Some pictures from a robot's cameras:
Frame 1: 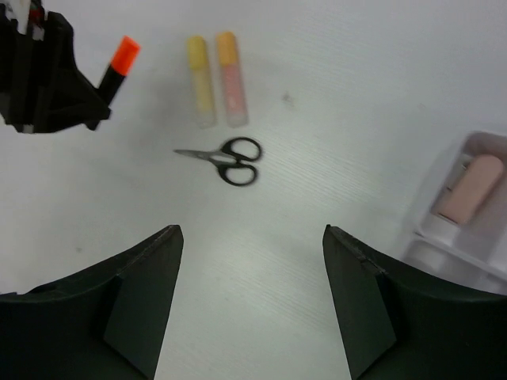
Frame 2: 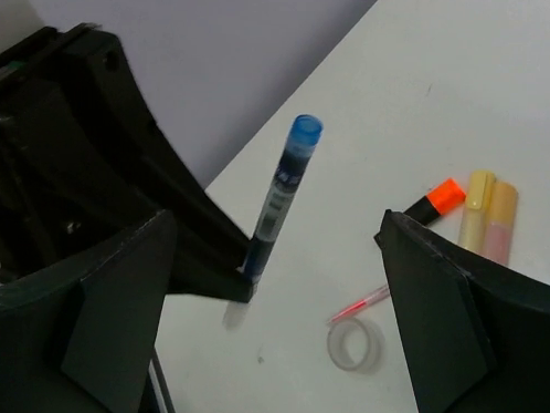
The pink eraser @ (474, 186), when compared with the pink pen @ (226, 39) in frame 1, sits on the right.
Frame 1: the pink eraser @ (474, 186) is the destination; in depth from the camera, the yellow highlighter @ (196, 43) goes closer
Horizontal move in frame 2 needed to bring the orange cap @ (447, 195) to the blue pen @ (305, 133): left.
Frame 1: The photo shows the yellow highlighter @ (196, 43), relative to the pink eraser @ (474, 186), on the left.
